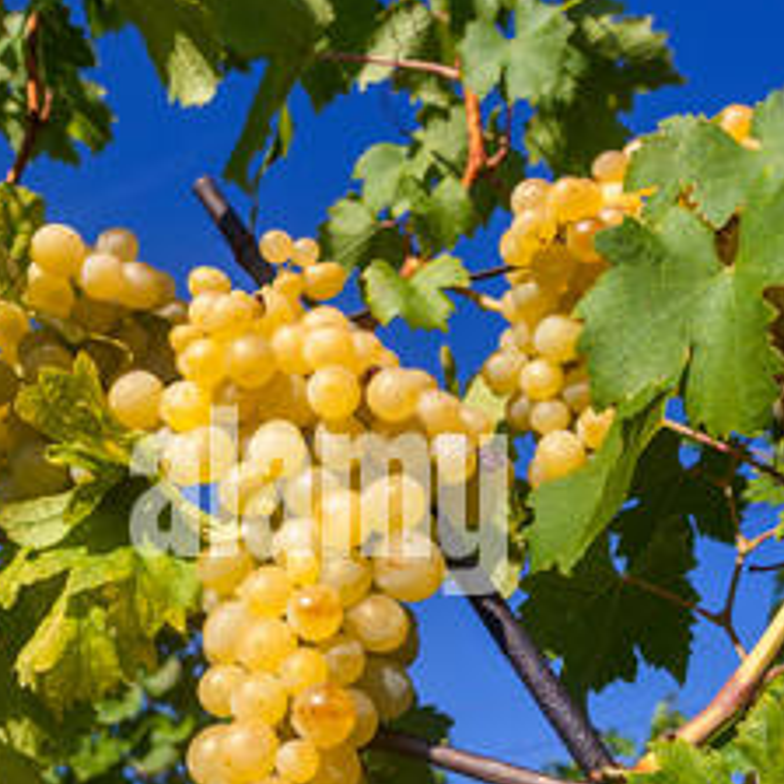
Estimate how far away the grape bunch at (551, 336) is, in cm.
39.8
